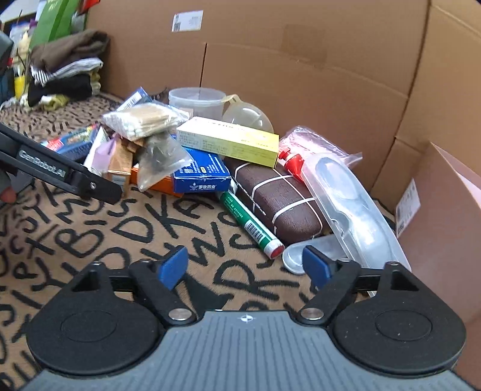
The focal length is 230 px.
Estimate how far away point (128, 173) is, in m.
0.20
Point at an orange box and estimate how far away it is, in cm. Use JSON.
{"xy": [166, 185], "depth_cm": 22.5}
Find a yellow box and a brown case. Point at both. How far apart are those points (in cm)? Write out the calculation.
Yellow box: at (226, 139), depth ≈ 24.6 cm
Brown case: at (301, 222), depth ≈ 20.3 cm
Offset across the image ≈ 11.4 cm
Depth offset = 24.6 - 20.3 = 4.3 cm
Distance = √(offset across the image² + depth offset²) = √(11.4² + 4.3²) = 12.2 cm
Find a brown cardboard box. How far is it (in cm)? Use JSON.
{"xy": [426, 236], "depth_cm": 15.5}
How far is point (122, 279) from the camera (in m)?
0.07
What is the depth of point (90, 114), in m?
0.39
